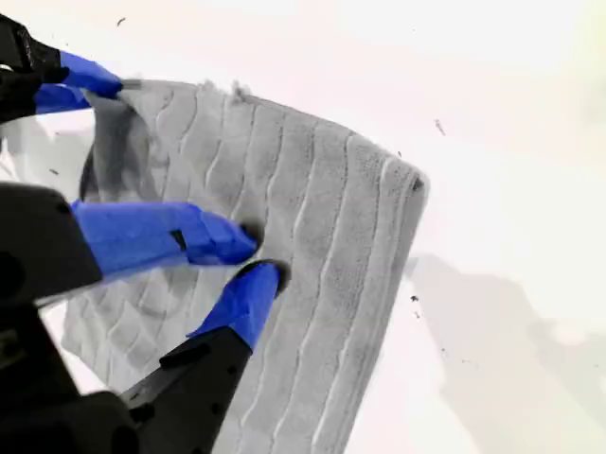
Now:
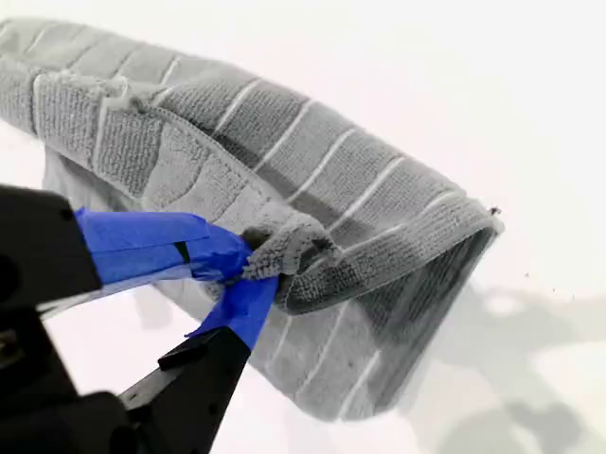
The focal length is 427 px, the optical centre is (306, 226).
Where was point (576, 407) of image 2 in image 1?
out of view
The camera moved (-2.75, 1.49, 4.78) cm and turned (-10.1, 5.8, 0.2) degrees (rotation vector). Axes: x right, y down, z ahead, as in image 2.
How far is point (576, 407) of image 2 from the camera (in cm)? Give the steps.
In image 1: out of view, so can't triangulate
Depth ≈ 17.2 cm
